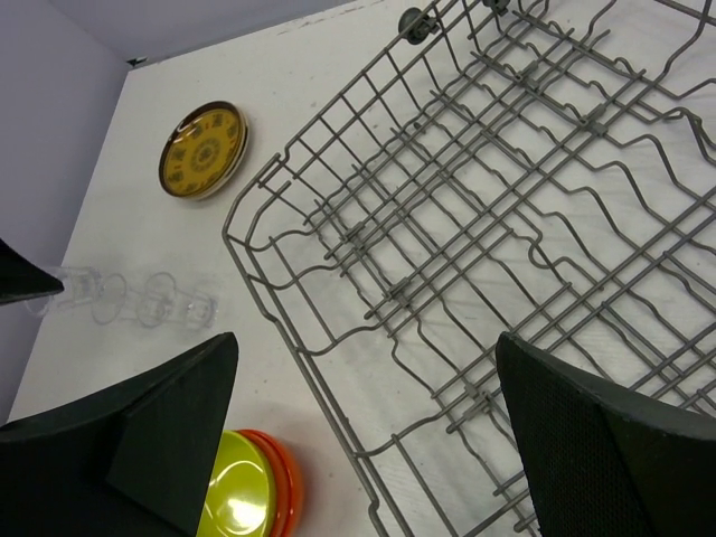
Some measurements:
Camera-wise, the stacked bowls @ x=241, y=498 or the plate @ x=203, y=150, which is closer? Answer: The stacked bowls is nearer.
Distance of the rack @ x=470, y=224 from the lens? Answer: It's roughly 41.0cm from the lens.
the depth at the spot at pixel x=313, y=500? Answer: Depth: 40.5cm.
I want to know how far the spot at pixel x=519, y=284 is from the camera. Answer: It's roughly 37.5cm from the lens.
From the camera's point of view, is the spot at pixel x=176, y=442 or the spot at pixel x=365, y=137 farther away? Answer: The spot at pixel x=365, y=137 is further away.
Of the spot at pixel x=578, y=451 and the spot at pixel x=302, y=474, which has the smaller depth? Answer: The closer one is the spot at pixel x=578, y=451.
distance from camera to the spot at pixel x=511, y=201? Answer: It's about 40.2cm away.
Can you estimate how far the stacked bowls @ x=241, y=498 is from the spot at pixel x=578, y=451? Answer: Roughly 37.0cm.
